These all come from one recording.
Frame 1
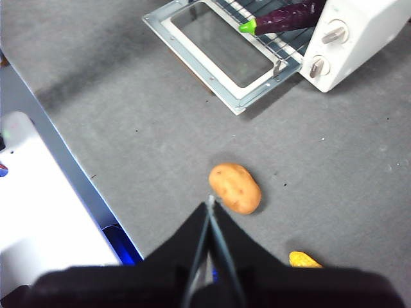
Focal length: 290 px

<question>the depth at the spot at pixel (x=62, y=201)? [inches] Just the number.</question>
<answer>18.9</answer>
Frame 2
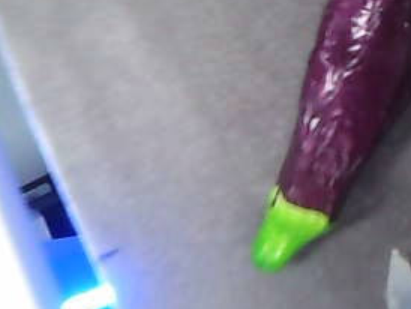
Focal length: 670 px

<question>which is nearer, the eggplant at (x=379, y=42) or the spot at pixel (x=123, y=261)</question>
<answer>eggplant at (x=379, y=42)</answer>
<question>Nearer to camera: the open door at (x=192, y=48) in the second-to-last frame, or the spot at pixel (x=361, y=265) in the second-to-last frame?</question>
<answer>spot at pixel (x=361, y=265) in the second-to-last frame</answer>
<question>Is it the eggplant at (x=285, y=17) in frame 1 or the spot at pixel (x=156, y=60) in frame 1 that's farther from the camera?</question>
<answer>spot at pixel (x=156, y=60) in frame 1</answer>
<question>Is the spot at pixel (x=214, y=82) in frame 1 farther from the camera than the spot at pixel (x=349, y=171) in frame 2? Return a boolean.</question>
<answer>true</answer>
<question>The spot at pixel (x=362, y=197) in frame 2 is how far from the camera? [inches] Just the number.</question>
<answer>9.0</answer>
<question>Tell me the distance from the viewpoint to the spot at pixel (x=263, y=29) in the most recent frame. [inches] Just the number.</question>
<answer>9.3</answer>
